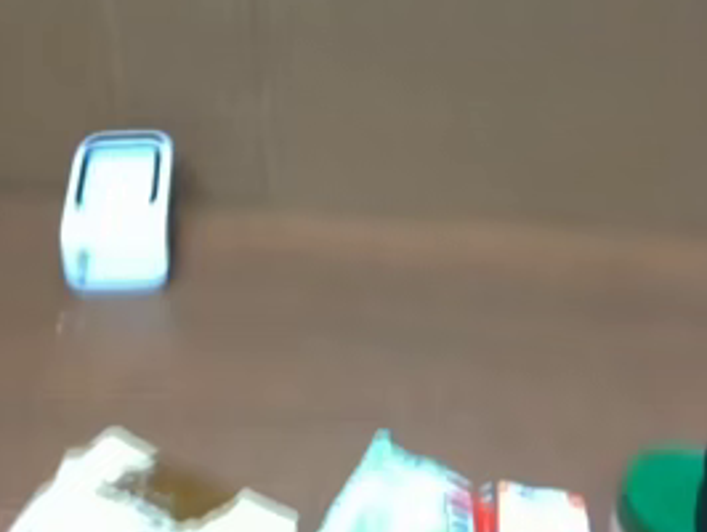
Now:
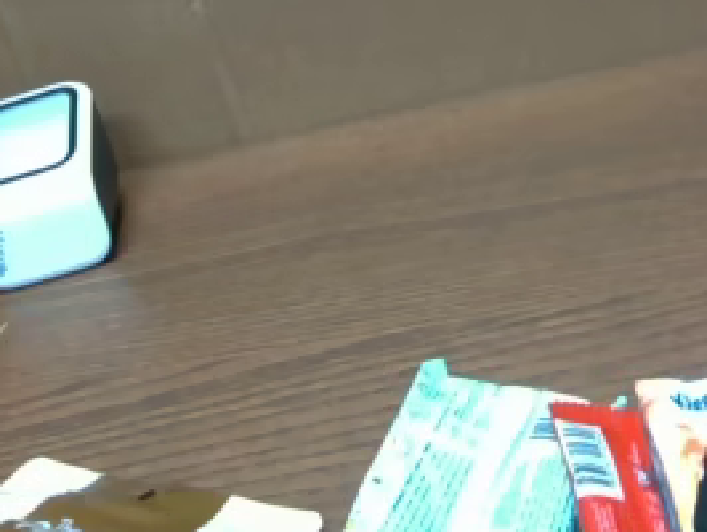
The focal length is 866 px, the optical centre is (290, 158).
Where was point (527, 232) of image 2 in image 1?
[462, 350]
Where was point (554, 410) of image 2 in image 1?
[448, 496]
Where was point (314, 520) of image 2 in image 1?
[294, 514]
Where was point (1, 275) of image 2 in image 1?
[81, 282]
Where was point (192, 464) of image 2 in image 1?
[218, 459]
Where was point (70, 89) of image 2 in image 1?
[156, 138]
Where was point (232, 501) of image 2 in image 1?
[244, 490]
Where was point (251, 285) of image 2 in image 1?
[266, 338]
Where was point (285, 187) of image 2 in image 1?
[298, 256]
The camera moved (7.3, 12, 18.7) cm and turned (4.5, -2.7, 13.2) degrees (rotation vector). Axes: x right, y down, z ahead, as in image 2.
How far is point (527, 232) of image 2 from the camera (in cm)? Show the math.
In image 1: (462, 350)
Lens distortion: small
With the camera's turn undone = (462, 350) rotated by (-4.5, 2.7, -13.2) degrees = (557, 374)
Shift in y = 374 − 232 = 142 px
Pixels from centre = 374 − 158 = 216 px
Depth = (focal length × move down − pixels from centre × move ahead) / shift = (866 × 12 − 216 × 18.7) / 142 = (10392 − 4039.2) / 142 = 6352.8 / 142 = 44.7 cm
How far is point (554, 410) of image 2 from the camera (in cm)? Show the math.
In image 1: (448, 496)
Lens distortion: small
With the camera's turn undone = (448, 496) rotated by (-4.5, 2.7, -13.2) degrees = (581, 528)
Shift in y = 528 − 410 = 118 px
Pixels from centre = 528 − 158 = 370 px
Depth = (focal length × move down − pixels from centre × move ahead) / shift = (866 × 12 − 370 × 18.7) / 118 = (10392 − 6919) / 118 = 3473 / 118 = 29.4 cm
